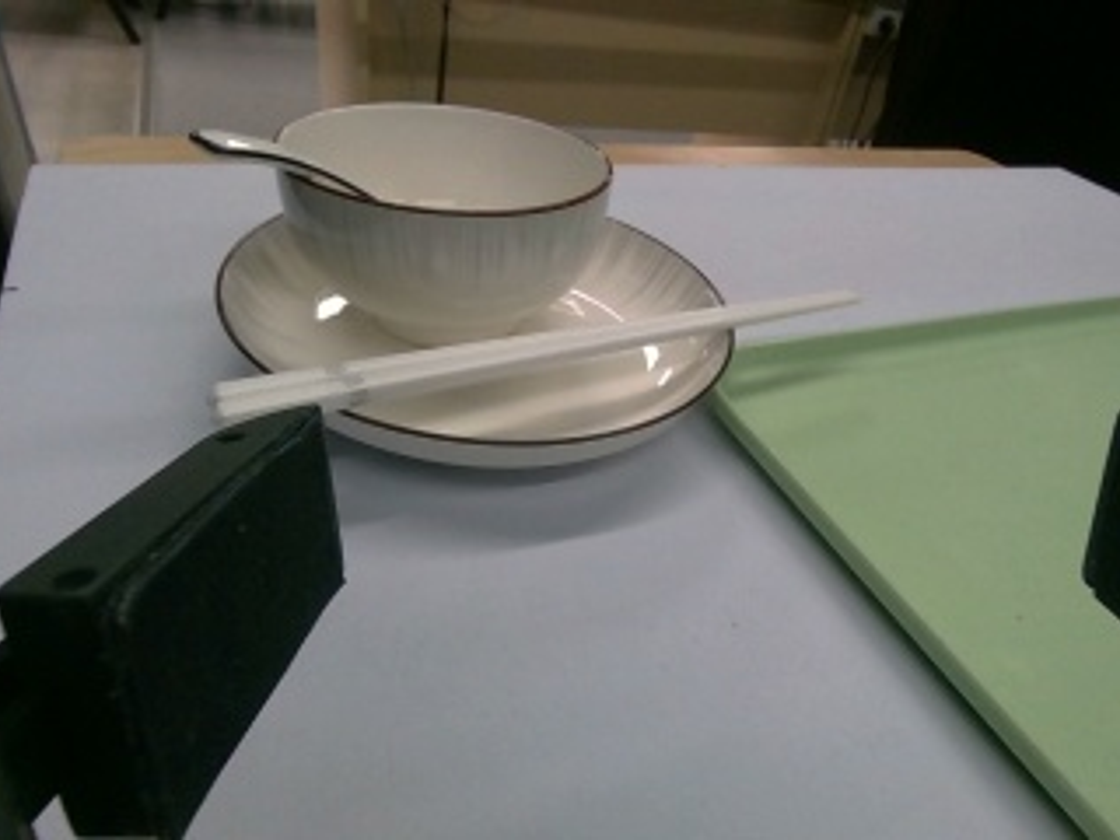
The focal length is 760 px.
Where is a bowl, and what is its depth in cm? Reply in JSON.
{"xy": [456, 253], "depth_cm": 23.0}
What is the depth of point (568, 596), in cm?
21.2
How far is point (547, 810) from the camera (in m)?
0.166
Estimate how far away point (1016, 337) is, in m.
0.382
